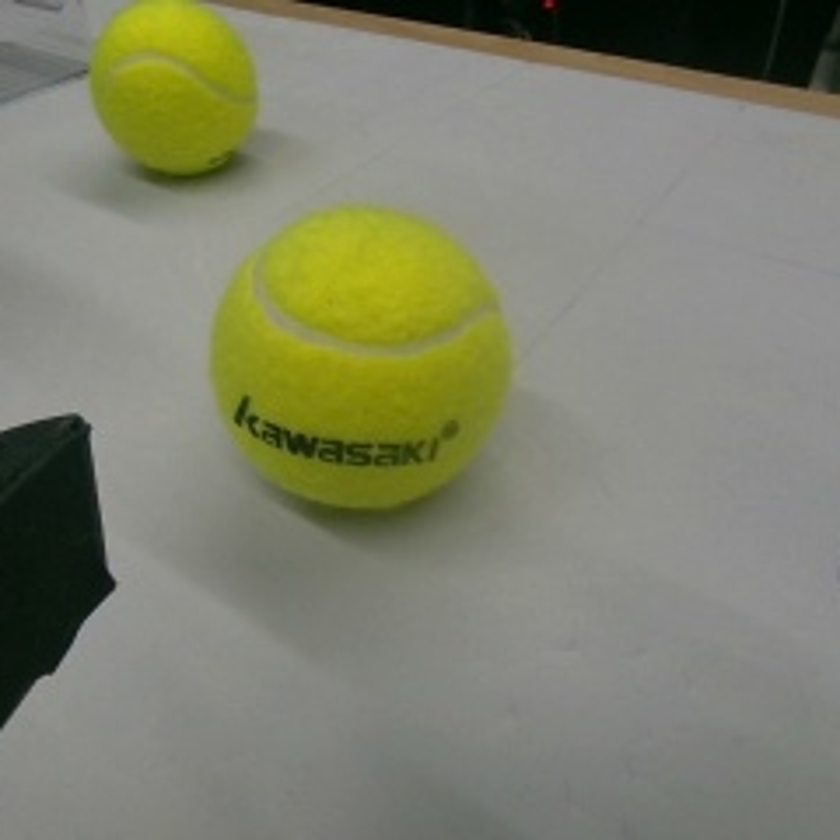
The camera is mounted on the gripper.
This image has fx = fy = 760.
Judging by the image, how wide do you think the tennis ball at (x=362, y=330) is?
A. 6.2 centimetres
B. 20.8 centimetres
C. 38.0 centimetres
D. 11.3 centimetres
A
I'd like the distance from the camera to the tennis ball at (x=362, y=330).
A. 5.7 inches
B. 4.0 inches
A
